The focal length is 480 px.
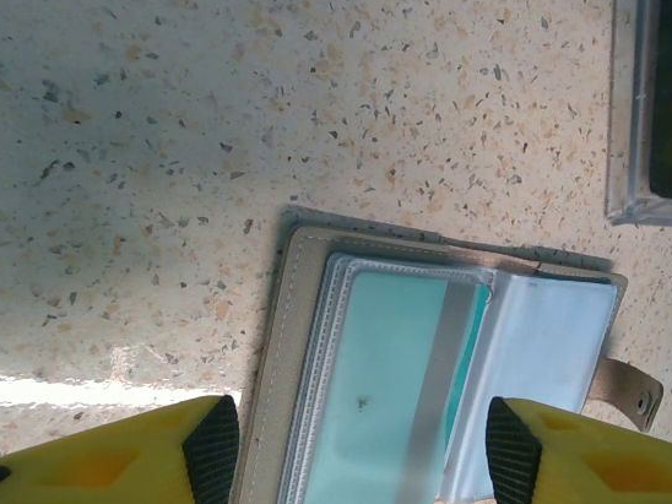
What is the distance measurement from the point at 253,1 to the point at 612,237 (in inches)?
6.89

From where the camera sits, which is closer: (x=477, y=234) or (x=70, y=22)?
(x=70, y=22)

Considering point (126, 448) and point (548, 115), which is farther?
point (548, 115)

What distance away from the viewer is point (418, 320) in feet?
0.488

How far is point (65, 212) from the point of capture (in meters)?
0.113

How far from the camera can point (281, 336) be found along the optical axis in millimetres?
139

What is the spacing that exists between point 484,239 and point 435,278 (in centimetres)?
3.5

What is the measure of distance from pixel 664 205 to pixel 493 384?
12.1 centimetres

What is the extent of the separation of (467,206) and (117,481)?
0.134 metres

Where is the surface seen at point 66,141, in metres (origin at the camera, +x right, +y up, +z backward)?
(-0.061, 0.025, -0.109)

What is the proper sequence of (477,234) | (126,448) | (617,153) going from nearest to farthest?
(126,448) < (477,234) < (617,153)

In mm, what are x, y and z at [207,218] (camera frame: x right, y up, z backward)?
(-34, 9, -127)

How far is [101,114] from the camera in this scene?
0.111 metres

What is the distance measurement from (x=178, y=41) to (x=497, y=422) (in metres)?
0.109

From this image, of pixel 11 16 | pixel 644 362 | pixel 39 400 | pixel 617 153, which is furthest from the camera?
pixel 644 362

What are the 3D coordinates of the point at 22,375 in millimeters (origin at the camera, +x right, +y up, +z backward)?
(-75, -30, -117)

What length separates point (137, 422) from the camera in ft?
0.257

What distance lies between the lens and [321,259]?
0.139 metres

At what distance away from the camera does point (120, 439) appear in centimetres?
7.2

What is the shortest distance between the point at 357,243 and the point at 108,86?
7.6 centimetres

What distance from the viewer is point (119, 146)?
114mm

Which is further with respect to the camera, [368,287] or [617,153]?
[617,153]

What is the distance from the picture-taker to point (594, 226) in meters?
0.197
